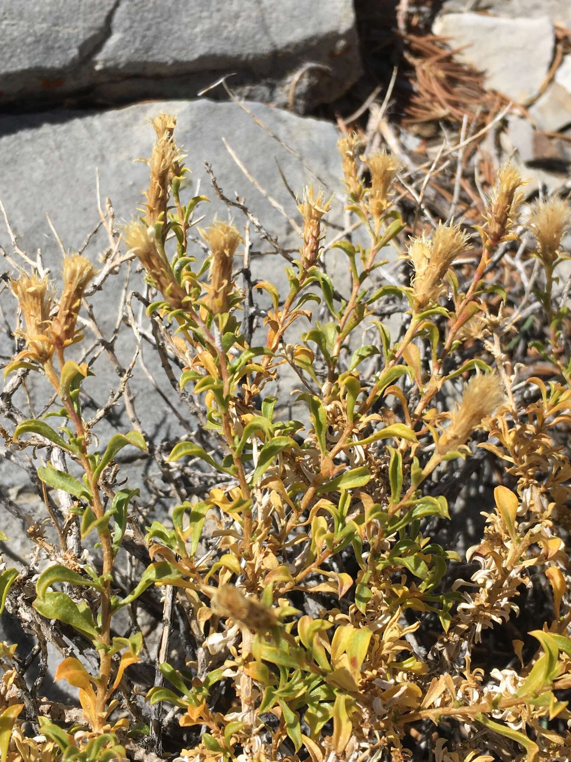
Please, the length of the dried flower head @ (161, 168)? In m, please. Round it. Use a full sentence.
The actual length of the dried flower head @ (161, 168) is close to 0.02 metres.

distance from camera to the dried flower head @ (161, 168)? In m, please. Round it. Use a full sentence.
The distance between the lens and the dried flower head @ (161, 168) is 0.20 metres.

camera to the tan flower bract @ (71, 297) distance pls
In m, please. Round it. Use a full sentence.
From where the picture was taken, the tan flower bract @ (71, 297) is about 0.18 metres away.

